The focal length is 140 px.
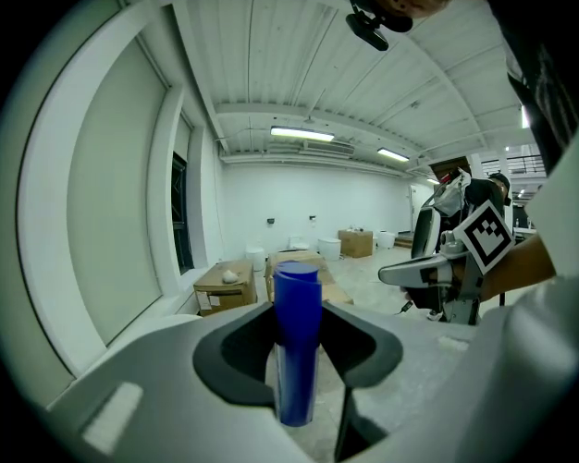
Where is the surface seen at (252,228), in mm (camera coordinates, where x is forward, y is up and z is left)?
(3179, 65, 845)

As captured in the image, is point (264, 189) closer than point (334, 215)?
Yes

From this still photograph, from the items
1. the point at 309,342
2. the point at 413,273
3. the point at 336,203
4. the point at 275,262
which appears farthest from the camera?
the point at 336,203

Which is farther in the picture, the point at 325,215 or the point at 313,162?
the point at 325,215

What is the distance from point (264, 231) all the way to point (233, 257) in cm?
93.4

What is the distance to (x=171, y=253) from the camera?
3.221ft

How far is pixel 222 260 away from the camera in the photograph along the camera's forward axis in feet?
7.922

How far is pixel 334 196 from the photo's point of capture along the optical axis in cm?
355.2

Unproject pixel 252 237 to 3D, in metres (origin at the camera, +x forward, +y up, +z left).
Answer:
(3.188, -0.128, 0.848)

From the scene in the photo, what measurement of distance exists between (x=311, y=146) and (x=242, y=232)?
2409 millimetres

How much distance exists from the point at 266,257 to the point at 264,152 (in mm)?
2383

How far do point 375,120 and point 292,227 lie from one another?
287.8 centimetres

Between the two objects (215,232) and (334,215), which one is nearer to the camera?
(215,232)

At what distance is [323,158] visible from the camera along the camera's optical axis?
2975 mm

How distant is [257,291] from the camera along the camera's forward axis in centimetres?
189.9

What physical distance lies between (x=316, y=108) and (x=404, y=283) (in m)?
2.669

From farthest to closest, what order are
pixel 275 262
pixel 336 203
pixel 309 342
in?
1. pixel 336 203
2. pixel 275 262
3. pixel 309 342

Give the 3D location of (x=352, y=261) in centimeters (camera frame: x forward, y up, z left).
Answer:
(283.6, -66.5, -137.8)

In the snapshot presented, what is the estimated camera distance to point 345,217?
366.3 cm

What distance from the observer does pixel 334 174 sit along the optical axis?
3514 mm

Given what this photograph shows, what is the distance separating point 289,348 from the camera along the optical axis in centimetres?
8.5

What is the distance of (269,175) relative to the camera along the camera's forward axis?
10.459 ft

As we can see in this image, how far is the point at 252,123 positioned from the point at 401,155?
3322 mm
